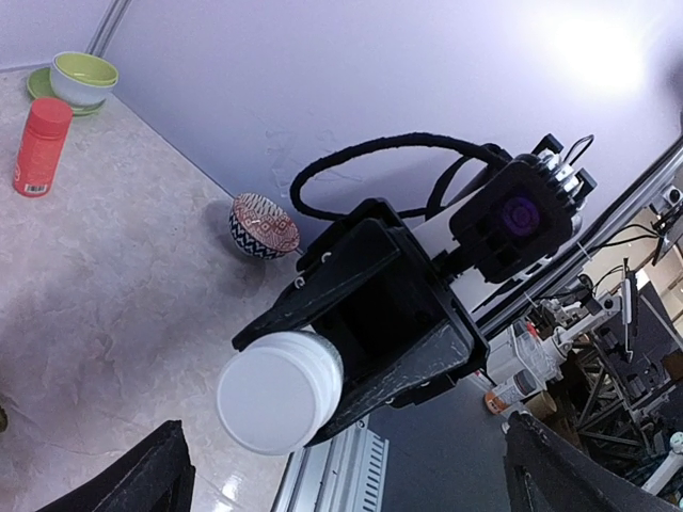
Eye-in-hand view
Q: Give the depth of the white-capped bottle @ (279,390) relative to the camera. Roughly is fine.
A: The z-distance from the camera to the white-capped bottle @ (279,390) is 87 mm.
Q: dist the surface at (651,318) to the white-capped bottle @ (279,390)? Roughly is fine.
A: The 3D distance between the surface at (651,318) and the white-capped bottle @ (279,390) comes to 4433 mm.
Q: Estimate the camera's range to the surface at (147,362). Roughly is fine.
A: The surface at (147,362) appears at a camera distance of 325 mm.
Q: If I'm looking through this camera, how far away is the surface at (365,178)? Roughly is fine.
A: Along the camera's viewing axis, the surface at (365,178) is 666 mm out.
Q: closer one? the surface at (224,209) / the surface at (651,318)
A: From the camera's viewpoint, the closer of the surface at (224,209) and the surface at (651,318) is the surface at (224,209).
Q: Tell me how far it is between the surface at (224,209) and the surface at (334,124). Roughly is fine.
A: Between the surface at (224,209) and the surface at (334,124), the distance is 240 mm.
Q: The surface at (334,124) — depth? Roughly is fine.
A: Looking through the camera, the surface at (334,124) is about 635 mm away.
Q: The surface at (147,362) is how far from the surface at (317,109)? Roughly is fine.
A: Going straight from the surface at (317,109) to the surface at (147,362) covers 493 mm.
